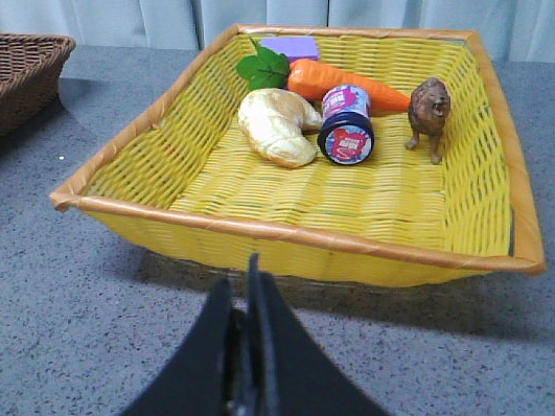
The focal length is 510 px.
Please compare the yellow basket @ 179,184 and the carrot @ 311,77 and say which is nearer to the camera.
the yellow basket

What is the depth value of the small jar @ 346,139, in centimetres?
roughly 45.5 cm

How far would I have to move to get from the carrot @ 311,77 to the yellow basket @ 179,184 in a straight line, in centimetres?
roughly 17.7 cm

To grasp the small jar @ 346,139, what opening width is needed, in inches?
roughly 1.6 in

